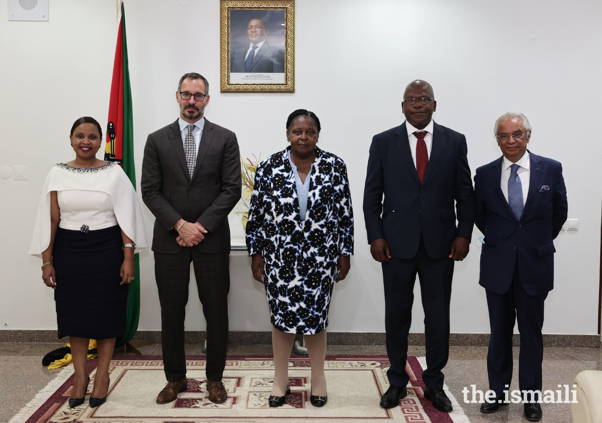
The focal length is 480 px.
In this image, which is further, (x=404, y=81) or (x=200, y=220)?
(x=404, y=81)

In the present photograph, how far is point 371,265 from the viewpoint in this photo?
13.7 ft

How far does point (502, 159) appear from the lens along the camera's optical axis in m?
2.82

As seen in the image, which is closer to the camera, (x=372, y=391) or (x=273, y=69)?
(x=372, y=391)

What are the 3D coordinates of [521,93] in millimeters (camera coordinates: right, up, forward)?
(1874, 1000, 4059)

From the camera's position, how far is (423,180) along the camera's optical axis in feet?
9.05

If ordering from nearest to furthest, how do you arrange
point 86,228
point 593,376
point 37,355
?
point 593,376
point 86,228
point 37,355

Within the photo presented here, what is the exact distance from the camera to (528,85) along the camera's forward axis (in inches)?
159

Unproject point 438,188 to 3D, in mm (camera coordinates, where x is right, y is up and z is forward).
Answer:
(791, 132, 2760)

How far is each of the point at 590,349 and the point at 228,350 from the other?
3084mm

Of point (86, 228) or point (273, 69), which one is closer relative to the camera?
point (86, 228)

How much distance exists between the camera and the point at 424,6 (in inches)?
158

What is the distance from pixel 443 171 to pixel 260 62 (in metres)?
2.00

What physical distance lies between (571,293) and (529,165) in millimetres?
1969

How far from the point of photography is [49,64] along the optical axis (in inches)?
159

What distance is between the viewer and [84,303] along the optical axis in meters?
2.82

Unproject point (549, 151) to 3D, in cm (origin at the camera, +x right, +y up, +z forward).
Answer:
(212, 52, 408)

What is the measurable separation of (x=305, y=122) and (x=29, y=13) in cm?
291

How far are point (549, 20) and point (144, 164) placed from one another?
3472 mm

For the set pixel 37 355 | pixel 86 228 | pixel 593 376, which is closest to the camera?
pixel 593 376

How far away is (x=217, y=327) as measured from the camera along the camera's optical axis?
9.58ft

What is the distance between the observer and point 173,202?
2.88m

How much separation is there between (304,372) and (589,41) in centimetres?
355
